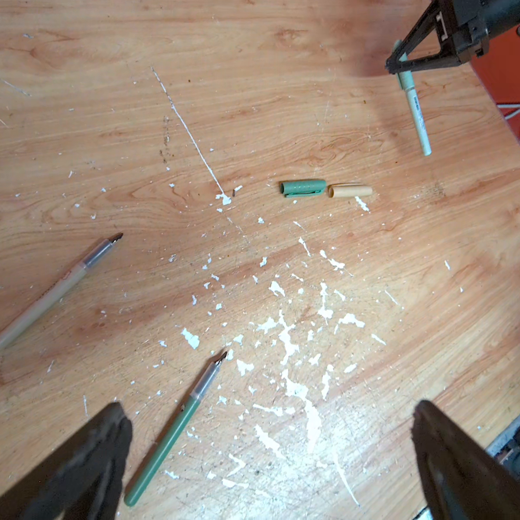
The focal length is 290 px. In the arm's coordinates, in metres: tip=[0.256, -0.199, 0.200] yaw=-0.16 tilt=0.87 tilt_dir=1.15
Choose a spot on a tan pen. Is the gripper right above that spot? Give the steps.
Tan pen: pixel (56, 291)
Where the gripper would land: (206, 387)
Error right in the picture ≈ -0.129 m
Error up in the picture ≈ 0.069 m
Picture right, in the arm's axes = (cos(yaw), sin(yaw)) = (cos(-0.16), sin(-0.16)) = (0.987, -0.159)
Picture up, in the arm's axes = (-sin(yaw), cos(yaw)) = (0.159, 0.987)
Move = error right × picture right + error up × picture up = -0.129 × (0.987, -0.159) + 0.069 × (0.159, 0.987) = (-0.116, 0.089) m
Target = tip + move = (0.256, -0.199) + (-0.116, 0.089) = (0.140, -0.110) m
Distance to move = √((-0.116)² + 0.089²) = 0.146 m
Lined up (within 0.02 m)? 0.146 ≥ 0.02, so no
